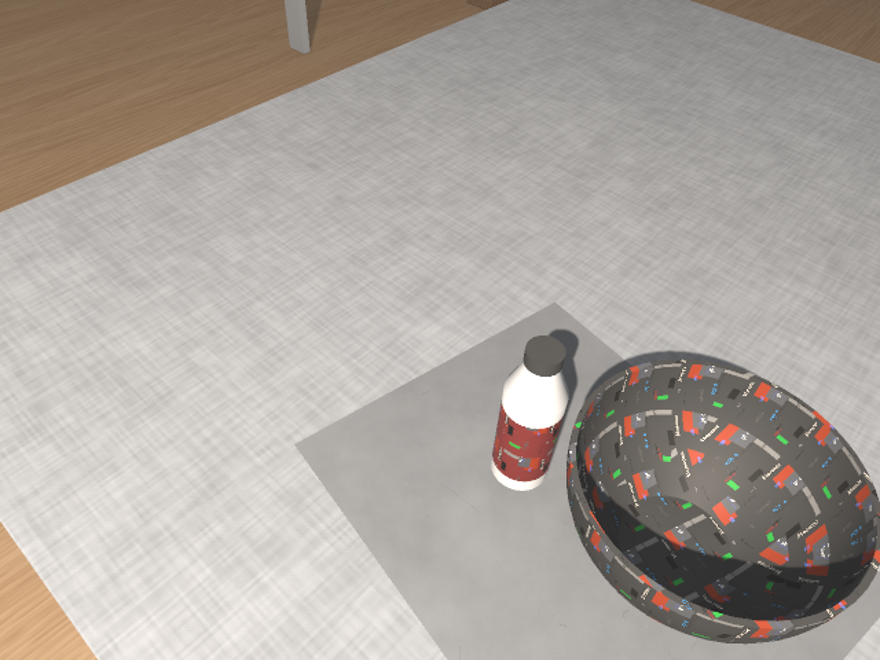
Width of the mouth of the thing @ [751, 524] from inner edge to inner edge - 206 mm
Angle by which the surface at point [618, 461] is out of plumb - 38°
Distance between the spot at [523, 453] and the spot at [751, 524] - 200 mm
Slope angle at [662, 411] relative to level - 67°
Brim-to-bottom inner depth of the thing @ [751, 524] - 113 mm
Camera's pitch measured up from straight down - 44°
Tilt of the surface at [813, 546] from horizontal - 63°
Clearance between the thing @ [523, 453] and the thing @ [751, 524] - 13 mm
